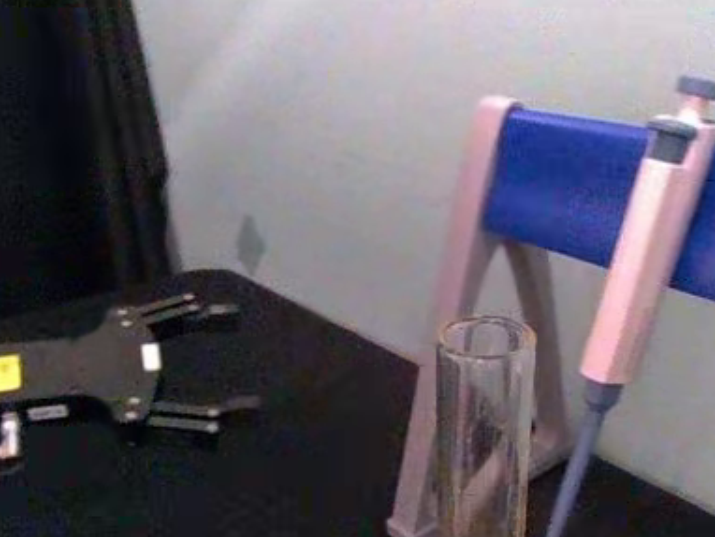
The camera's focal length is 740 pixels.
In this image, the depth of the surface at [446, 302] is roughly 0.433 meters.
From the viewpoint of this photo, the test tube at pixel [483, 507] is 0.121 meters away.
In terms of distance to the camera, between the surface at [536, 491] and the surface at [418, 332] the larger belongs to the surface at [418, 332].
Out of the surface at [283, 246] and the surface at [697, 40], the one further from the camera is the surface at [283, 246].
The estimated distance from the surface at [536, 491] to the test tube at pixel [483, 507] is 0.427 meters.
